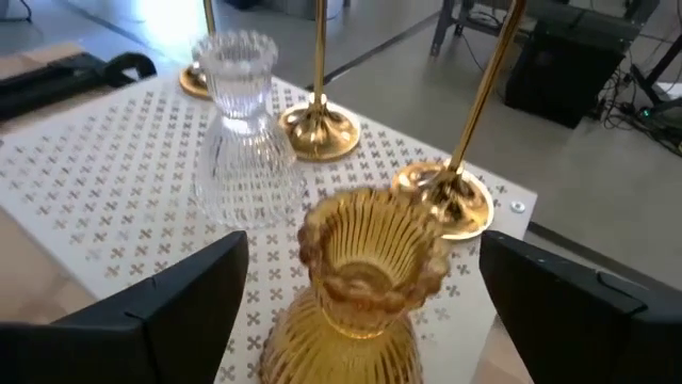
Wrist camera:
Q1. I need to point straight at the gold candle stick holder near (193, 79). How much left/right, how much up/down in centimetres? A rough figure will do.
A1. left 14 / up 4

Q2. pointing line of jaws within 3 centimetres of the brass candlestick near (443, 186)
A2. No

Q3. Along the approach vector, what's the offset from the TCP to the brass candlestick near (443, 186) in centimetres? A rough figure will do. Number only.
A3. 10

Q4. After a 50 centimetres push forward along its pointing axis, is the end effector still shy of the gold candle stick holder near (193, 79)?
A4. No

